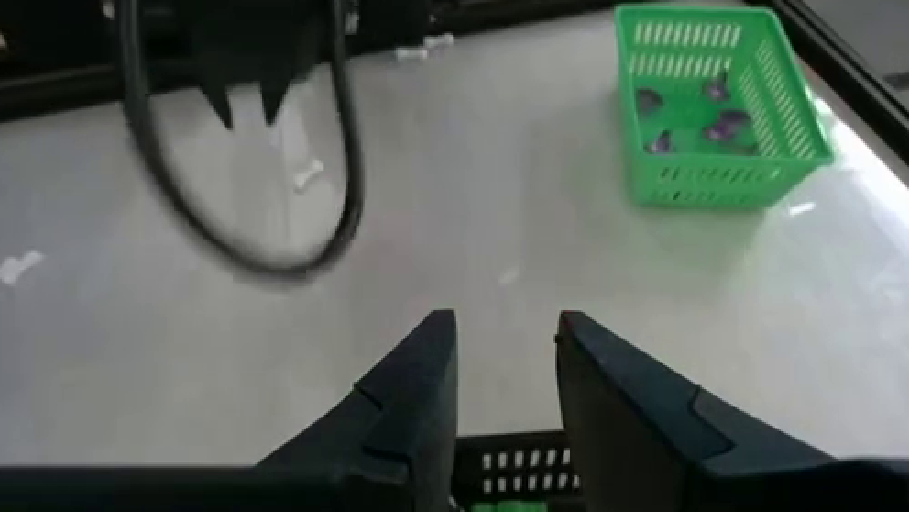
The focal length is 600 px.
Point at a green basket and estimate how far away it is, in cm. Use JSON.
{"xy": [684, 44], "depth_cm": 43.3}
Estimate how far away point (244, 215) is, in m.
0.388
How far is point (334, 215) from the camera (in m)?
0.386
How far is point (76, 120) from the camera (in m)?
0.446
